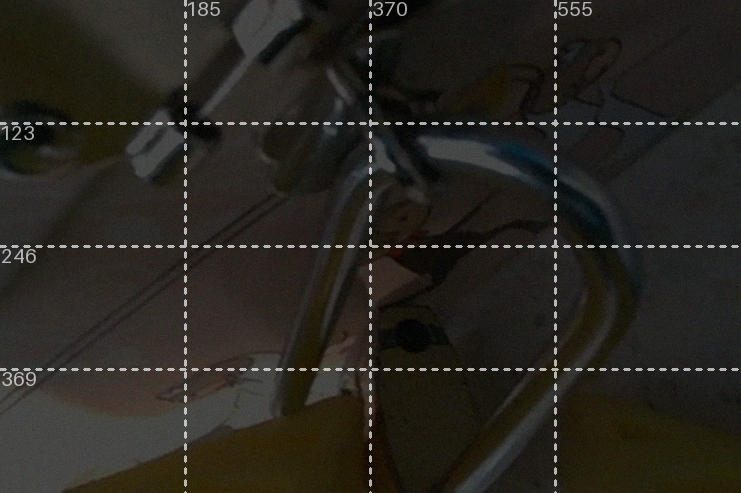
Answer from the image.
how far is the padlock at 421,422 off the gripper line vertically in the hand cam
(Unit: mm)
up by 3
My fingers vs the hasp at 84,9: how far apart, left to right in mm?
left by 19
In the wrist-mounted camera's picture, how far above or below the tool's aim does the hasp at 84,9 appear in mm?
up by 62
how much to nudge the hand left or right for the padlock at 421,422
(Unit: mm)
left by 5
